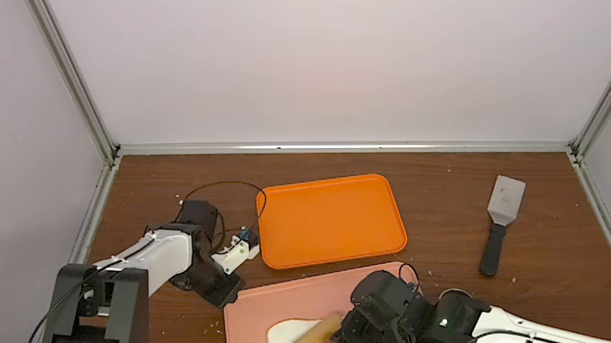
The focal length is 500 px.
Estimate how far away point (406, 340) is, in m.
0.595
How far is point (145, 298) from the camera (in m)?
0.531
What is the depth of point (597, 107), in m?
1.161
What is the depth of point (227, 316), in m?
0.945
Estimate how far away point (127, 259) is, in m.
0.583
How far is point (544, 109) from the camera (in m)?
1.178
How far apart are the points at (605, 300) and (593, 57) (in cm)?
51.8
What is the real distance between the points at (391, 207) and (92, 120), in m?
0.727
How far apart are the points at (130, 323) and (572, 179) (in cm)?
106.4
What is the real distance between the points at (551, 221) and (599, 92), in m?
0.324
